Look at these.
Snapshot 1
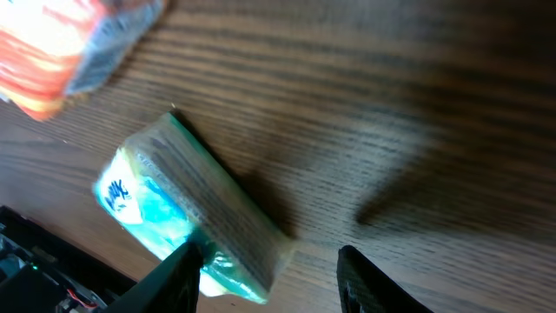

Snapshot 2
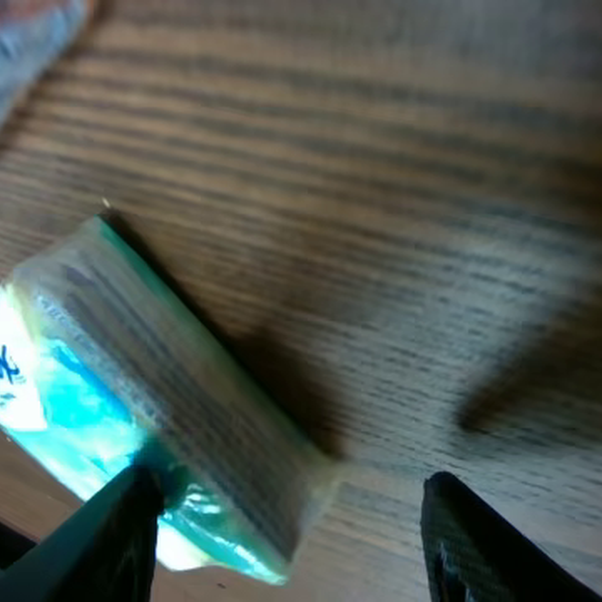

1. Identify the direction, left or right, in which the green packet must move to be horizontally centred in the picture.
Right.
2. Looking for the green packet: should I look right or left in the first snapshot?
Left.
